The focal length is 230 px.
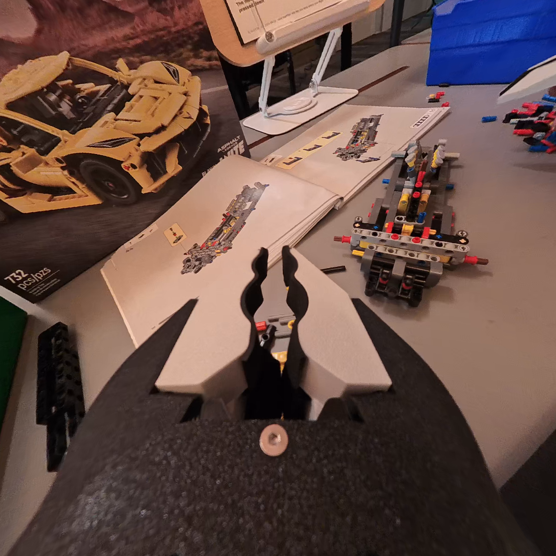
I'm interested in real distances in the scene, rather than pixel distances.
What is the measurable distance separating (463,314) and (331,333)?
0.486 feet

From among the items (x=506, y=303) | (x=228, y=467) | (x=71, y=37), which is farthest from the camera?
(x=71, y=37)

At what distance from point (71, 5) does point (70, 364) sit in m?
0.336

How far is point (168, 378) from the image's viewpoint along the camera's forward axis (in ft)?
0.216

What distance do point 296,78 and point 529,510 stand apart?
410.8cm

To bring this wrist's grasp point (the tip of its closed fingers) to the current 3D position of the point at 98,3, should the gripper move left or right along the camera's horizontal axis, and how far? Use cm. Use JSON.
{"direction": "left", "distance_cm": 17.6}

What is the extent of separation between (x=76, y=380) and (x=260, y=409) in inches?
6.88

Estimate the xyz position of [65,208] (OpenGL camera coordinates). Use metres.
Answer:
(-0.252, 0.082, -0.277)

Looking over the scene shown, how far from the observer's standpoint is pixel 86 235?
0.301 m

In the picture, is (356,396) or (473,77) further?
(473,77)

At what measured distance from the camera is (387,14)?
3.729 meters

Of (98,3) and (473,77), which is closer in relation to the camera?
(98,3)

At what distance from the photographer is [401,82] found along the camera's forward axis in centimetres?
48.1

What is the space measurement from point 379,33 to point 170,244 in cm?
559.2

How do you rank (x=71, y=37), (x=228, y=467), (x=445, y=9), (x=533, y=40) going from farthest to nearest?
1. (x=445, y=9)
2. (x=533, y=40)
3. (x=71, y=37)
4. (x=228, y=467)

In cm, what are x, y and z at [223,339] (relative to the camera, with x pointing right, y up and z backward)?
(-1.8, -2.1, -7.8)

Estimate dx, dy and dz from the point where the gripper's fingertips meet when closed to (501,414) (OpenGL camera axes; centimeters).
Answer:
(12.7, -9.2, 2.0)

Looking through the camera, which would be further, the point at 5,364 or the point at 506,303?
the point at 5,364

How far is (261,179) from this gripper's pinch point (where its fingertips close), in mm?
205

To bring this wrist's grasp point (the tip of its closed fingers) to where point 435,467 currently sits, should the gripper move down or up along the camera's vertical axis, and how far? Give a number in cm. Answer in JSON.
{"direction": "down", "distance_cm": 5.2}

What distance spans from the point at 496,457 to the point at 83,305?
383mm

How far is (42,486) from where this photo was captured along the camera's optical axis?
16.5 centimetres

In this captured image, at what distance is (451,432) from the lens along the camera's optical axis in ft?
0.179

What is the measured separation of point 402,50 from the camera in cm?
61.8

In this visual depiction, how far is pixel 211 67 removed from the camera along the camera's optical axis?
31.8cm

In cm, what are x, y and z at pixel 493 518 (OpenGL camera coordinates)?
(3.9, -4.4, -4.3)

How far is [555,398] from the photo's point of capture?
0.430 ft
